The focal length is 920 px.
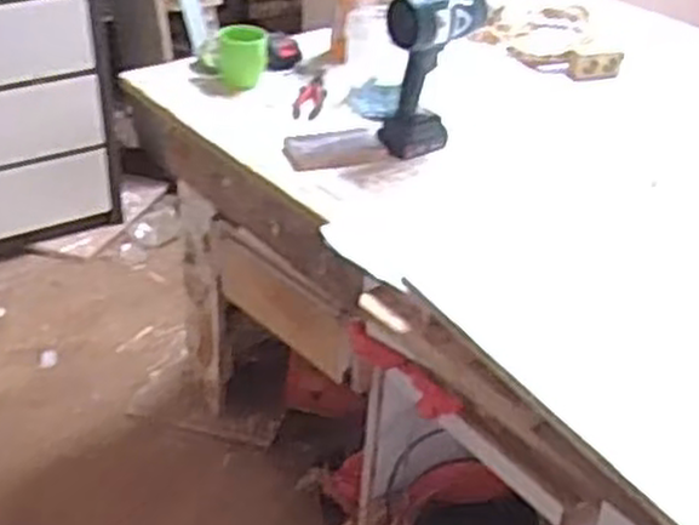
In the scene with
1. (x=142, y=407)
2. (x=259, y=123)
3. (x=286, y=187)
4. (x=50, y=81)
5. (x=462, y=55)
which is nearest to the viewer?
(x=286, y=187)

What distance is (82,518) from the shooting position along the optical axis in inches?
79.00

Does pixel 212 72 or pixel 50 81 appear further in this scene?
pixel 50 81

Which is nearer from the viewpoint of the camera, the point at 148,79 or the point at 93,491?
the point at 148,79

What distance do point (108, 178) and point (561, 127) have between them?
1604 mm

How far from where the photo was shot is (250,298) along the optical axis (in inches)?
76.76

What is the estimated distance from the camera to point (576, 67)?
76.16 inches

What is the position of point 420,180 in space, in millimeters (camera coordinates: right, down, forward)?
(118, -136, 1523)

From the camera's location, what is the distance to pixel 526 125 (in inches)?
69.69

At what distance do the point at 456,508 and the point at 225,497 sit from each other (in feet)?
2.150

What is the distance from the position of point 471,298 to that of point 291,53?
26.49 inches

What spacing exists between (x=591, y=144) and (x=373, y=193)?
518 millimetres

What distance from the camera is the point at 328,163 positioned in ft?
4.827

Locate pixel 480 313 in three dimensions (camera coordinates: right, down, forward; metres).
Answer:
(0.233, 0.091, 1.632)

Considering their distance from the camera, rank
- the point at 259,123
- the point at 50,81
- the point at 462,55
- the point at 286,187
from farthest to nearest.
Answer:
1. the point at 50,81
2. the point at 462,55
3. the point at 259,123
4. the point at 286,187

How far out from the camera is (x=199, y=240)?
1995 mm

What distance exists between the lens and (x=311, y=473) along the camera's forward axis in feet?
6.904

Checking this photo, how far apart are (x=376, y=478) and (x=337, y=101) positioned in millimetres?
718

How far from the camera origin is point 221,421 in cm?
228.1

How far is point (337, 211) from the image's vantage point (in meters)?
1.369

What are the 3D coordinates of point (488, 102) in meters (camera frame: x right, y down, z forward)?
(0.284, -0.326, 1.879)

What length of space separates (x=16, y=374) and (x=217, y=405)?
60.7 cm

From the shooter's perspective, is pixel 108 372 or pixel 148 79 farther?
pixel 108 372
